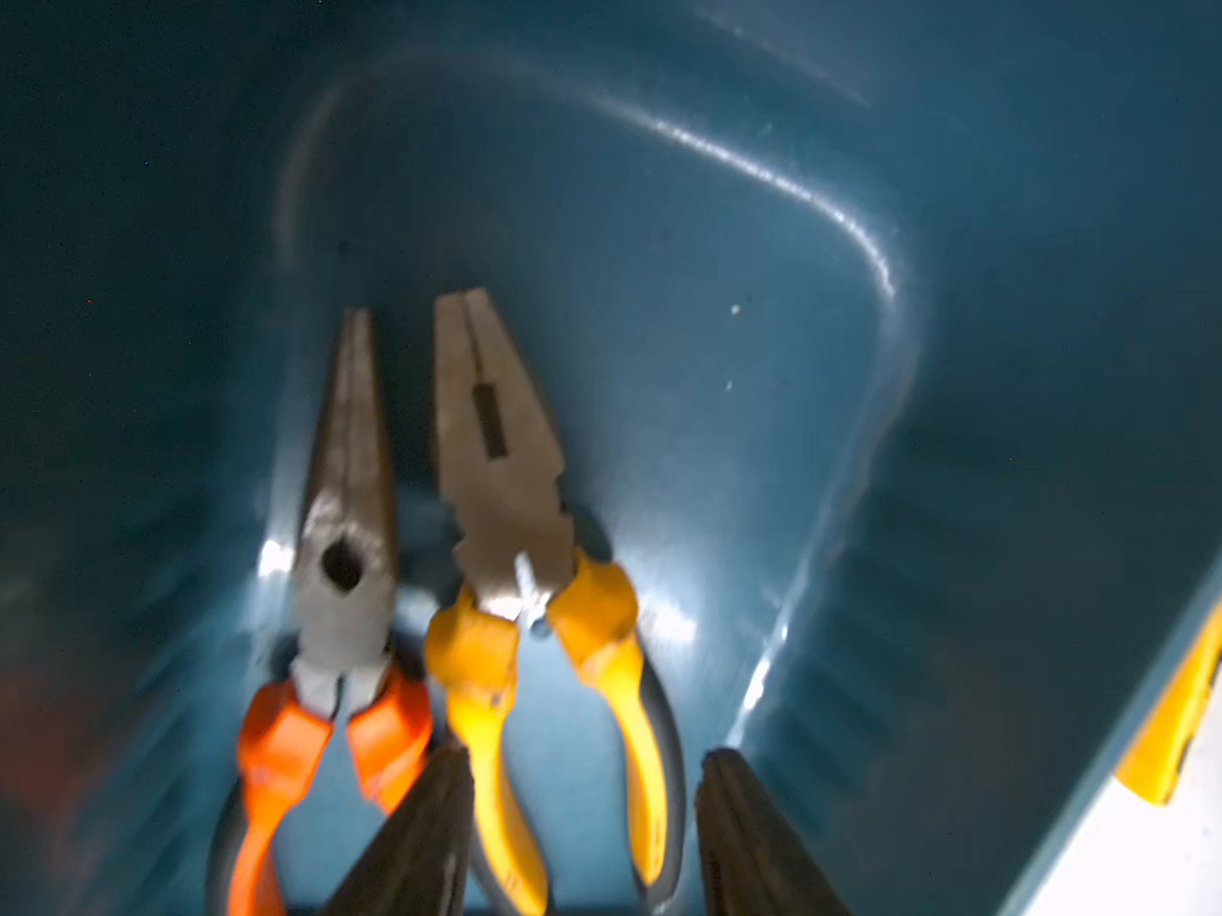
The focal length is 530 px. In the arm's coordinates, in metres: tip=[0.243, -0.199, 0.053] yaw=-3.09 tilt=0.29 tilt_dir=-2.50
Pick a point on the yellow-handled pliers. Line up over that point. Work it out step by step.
Yellow-handled pliers: pixel (530, 577)
Going straight down, the gripper lands at: (549, 638)
Gap right in the image ≈ -0.007 m
Gap up in the image ≈ 0.024 m
Image right, in the arm's axes = (cos(yaw), sin(yaw)) = (cos(-3.09), sin(-3.09)) = (-0.999, -0.052)
Image up, in the arm's axes = (-sin(yaw), cos(yaw)) = (0.052, -0.999)
Move = gap right × image right + gap up × image up = -0.007 × (-0.999, -0.052) + 0.024 × (0.052, -0.999) = (0.008, -0.024) m
New position = tip + move = (0.243, -0.199) + (0.008, -0.024) = (0.251, -0.223) m
Distance to move = √(0.008² + (-0.024)²) = 0.025 m
Lined up before the move (within 0.02 m)? 0.025 ≥ 0.02, so no
